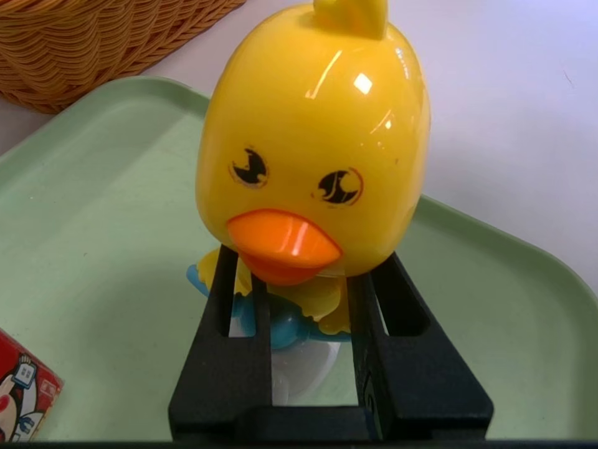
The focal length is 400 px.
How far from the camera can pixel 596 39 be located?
0.364 m

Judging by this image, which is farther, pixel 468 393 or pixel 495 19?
pixel 495 19

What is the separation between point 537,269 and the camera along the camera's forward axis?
19.7 cm

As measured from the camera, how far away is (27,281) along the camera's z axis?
154mm

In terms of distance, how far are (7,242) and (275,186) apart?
153mm

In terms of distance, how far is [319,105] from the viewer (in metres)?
0.065

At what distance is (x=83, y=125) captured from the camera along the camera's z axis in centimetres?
20.4

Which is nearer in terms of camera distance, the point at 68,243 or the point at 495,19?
the point at 68,243

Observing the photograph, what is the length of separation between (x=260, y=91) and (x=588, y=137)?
29.2 cm

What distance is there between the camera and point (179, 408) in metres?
0.061

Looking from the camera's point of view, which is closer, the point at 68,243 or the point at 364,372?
the point at 364,372

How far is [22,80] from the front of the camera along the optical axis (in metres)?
0.181

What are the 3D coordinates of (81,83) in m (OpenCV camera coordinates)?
(-0.111, -0.072, 0.196)

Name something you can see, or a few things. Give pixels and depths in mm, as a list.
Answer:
- yellow plastic duck toy (312, 156): 66 mm

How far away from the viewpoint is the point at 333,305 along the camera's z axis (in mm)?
107

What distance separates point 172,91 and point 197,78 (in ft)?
0.116

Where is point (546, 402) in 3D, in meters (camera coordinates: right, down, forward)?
(0.098, 0.071, 0.165)

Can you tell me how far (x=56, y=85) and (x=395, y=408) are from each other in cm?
20.6
